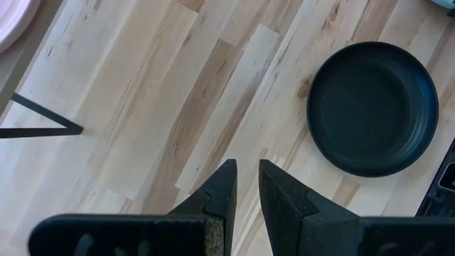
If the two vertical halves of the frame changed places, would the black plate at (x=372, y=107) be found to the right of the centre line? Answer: no
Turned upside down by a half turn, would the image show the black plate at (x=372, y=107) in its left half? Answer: yes
